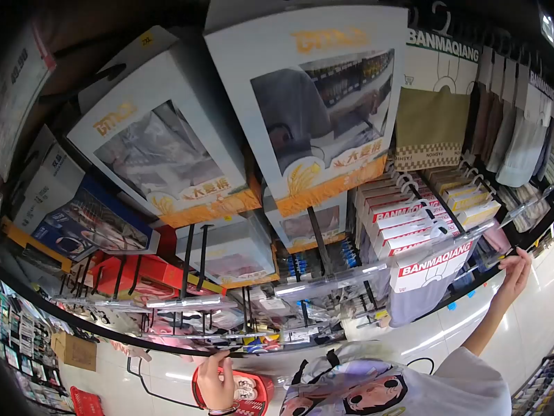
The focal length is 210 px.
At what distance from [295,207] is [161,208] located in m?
0.15

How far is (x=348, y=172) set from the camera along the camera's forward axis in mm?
201

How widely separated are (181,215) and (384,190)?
11.76 inches

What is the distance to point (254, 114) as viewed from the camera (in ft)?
0.40

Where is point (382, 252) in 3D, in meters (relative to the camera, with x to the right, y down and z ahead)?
(0.151, 0.064, 0.275)

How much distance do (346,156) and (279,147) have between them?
0.547 feet

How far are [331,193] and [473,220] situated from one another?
0.838ft

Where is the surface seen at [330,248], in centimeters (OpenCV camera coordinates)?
(15.4, 11.7, 60.2)

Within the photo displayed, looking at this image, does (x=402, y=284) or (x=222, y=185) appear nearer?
(x=222, y=185)

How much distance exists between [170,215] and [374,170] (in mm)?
245

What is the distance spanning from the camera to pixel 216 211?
24.1 centimetres

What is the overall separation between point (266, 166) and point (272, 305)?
0.56 metres

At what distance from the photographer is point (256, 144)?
14.1 cm

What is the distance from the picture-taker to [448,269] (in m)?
0.23

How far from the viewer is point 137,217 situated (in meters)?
0.24

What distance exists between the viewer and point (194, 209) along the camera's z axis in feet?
0.77

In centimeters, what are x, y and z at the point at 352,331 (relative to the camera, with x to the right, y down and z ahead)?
(39.1, 65.8, 94.7)

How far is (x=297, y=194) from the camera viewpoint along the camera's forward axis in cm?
20.2

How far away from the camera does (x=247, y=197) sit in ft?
0.74
